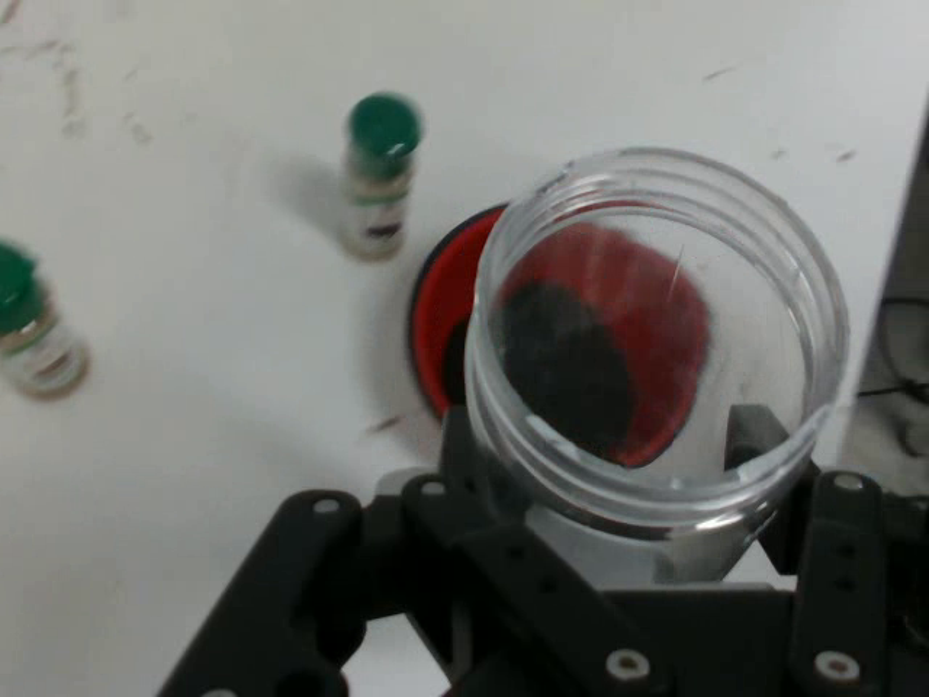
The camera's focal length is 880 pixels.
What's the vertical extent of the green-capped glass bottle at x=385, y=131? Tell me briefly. Its top is 104 millimetres up.
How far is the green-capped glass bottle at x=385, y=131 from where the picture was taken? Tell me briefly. Roughly 421 millimetres from the viewpoint.
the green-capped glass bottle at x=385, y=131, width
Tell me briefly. Close to 33 millimetres.
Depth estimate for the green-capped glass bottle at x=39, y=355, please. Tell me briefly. The camera is 409 millimetres from the green-capped glass bottle at x=39, y=355.
